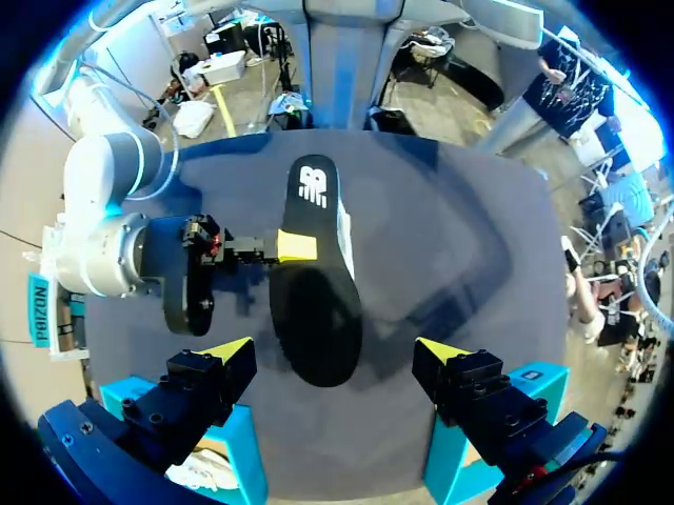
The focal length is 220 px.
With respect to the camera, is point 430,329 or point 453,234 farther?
point 453,234

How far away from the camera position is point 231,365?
0.268 feet

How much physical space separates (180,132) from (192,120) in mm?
151

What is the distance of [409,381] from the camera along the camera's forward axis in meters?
0.391

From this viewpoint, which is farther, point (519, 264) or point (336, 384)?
point (519, 264)

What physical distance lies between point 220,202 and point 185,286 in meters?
0.351

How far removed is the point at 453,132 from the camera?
1442mm

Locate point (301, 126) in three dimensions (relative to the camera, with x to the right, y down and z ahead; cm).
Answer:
(-17.7, -69.0, 101.9)

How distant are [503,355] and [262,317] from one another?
22.96 inches

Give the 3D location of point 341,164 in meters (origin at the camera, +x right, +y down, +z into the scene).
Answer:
(0.015, -0.211, 0.474)

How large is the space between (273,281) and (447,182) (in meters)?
0.482

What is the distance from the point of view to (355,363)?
0.206 m

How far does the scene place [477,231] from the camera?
1.510 ft

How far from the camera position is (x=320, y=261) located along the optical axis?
21.3cm

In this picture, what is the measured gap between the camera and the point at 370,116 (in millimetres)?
1021

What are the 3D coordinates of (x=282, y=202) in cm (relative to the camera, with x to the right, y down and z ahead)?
(-11.1, -11.6, 45.1)

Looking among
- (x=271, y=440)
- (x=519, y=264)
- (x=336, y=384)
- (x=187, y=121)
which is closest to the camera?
(x=336, y=384)

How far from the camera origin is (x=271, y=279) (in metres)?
0.203

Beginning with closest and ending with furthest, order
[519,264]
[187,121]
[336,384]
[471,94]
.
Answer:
[336,384] → [519,264] → [187,121] → [471,94]

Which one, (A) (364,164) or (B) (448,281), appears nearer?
(B) (448,281)

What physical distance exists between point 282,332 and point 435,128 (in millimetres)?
1865

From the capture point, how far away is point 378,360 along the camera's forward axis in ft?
1.307

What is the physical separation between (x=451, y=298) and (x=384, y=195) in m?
0.267
